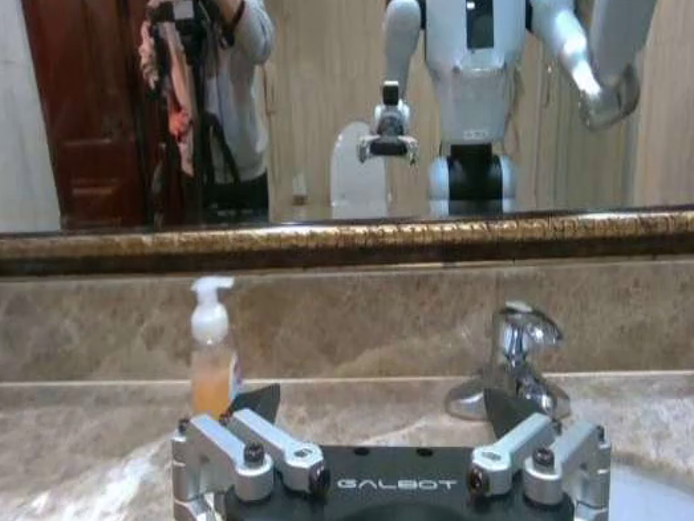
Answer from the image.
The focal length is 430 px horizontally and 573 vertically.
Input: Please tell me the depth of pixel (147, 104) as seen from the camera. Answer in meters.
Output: About 1.583 m from the camera.
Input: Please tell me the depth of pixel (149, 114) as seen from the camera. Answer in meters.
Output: About 1.613 m from the camera.
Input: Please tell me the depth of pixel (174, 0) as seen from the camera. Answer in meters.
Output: About 1.280 m from the camera.
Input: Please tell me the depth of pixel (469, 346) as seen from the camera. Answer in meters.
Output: About 0.512 m from the camera.
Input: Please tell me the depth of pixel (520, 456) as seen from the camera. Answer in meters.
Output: About 0.121 m from the camera.
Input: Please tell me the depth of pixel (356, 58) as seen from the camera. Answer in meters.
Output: About 2.421 m from the camera.
